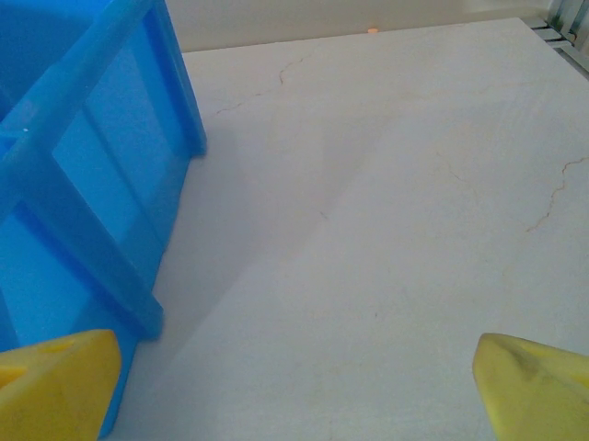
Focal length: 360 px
Question: Pixel column 263, row 104 and pixel column 566, row 322: which one is nearer to the camera? Return JSON.
Answer: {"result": "pixel column 566, row 322"}

Question: Pixel column 236, row 334 and pixel column 359, row 114: which one is nearer to the camera? Return JSON.
Answer: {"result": "pixel column 236, row 334"}

Question: Pixel column 249, row 200 and pixel column 18, row 280: which one is nearer to the camera? Return JSON.
Answer: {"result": "pixel column 18, row 280"}

Question: Compute the norm of the vector from pixel column 359, row 114 to pixel column 18, row 280. Report lengths in centimetres. Return JSON.
Answer: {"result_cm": 24.3}

Question: What's the distance to pixel column 543, row 414 from the camera position (centimetres)? Return JSON.
Answer: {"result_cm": 7.0}

Question: Compute the norm of the vector from pixel column 543, row 414 to pixel column 249, row 200. Report lengths in centimetres. Return JSON.
Answer: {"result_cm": 18.5}

